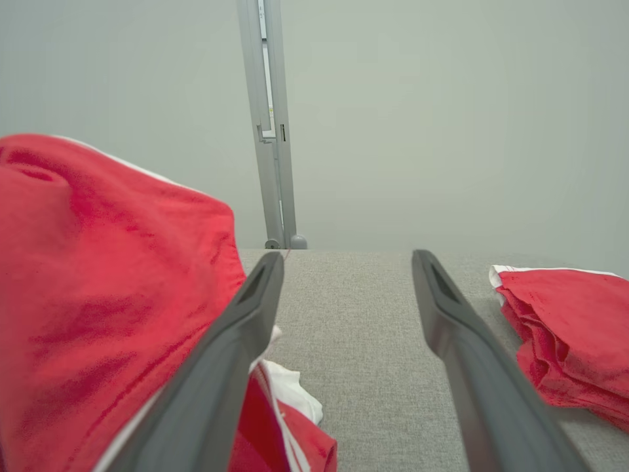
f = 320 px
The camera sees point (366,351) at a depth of 27.2 centimeters.
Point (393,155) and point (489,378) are 63.1 centimeters apart.
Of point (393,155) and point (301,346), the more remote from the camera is point (393,155).
